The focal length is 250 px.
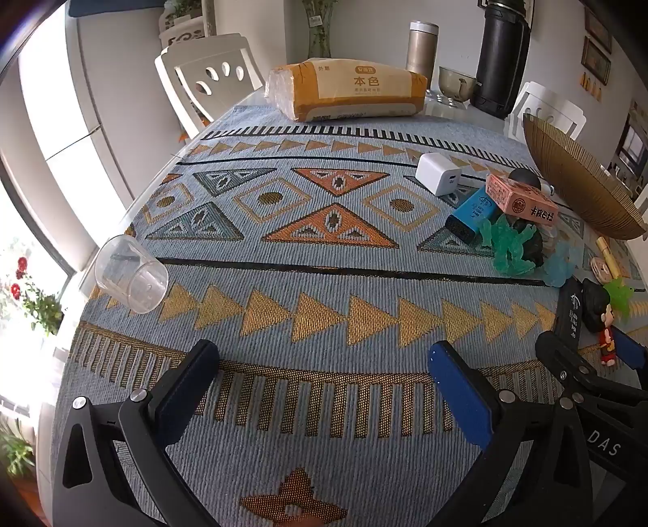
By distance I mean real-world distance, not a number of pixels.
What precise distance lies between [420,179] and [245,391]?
19.9 cm

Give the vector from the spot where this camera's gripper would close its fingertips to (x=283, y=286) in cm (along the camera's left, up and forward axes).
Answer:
(2.0, 2.6, 0.4)

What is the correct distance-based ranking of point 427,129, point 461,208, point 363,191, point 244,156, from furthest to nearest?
1. point 427,129
2. point 244,156
3. point 363,191
4. point 461,208

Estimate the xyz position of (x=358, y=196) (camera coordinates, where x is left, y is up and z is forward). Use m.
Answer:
(-0.028, 0.056, 0.181)

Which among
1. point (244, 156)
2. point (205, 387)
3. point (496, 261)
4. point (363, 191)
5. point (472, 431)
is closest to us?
point (472, 431)

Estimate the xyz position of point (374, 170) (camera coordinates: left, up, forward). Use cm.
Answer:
(-4.7, 8.8, 20.4)

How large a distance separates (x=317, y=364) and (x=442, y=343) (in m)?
0.058

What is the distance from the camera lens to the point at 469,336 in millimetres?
115

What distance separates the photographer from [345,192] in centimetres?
18.4

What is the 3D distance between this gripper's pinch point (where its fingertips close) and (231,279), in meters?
0.060

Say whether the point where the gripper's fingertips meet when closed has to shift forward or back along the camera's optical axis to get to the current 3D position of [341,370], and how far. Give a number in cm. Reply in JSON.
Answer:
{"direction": "back", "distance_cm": 2.3}

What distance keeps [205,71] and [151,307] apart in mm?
622

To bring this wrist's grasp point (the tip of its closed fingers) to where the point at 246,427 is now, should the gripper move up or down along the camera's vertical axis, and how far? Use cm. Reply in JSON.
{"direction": "down", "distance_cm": 3.4}

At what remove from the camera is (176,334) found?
115 mm

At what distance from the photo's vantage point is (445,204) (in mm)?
179

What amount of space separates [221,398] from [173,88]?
577mm

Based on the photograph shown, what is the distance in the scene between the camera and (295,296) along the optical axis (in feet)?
0.429

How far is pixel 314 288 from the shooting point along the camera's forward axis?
13.4cm

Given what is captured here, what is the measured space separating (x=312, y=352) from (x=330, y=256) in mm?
58

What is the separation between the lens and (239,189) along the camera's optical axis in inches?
7.40

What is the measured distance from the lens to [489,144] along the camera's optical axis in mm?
276

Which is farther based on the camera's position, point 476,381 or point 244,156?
point 244,156

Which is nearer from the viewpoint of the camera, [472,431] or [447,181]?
[472,431]

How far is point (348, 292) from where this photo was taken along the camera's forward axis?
0.433ft

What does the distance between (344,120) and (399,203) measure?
7.02 inches

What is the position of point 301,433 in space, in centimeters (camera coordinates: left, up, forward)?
(0.8, -7.0, 9.0)

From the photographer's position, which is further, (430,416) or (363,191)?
(363,191)
